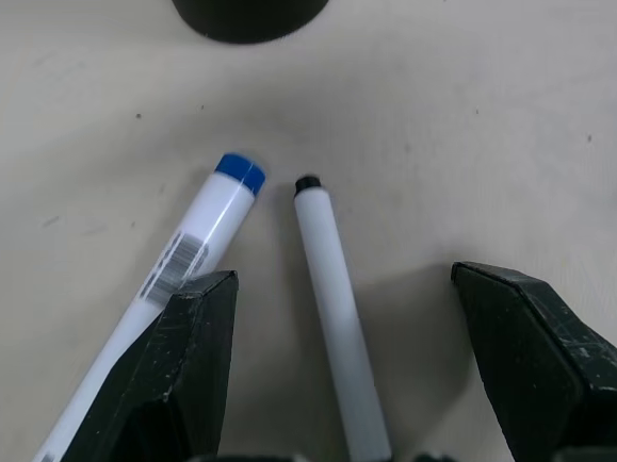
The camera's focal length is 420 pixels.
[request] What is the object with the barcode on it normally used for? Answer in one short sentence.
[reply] It is normally used for writing or drawing.
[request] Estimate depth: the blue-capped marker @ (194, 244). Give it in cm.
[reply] About 10.2 cm
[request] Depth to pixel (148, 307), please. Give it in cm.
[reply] About 9.7 cm
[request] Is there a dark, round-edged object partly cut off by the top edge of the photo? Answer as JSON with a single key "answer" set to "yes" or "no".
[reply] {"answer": "yes"}
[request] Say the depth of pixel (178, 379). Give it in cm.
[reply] About 6.1 cm
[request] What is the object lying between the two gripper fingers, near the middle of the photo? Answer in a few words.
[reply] A white marker pen
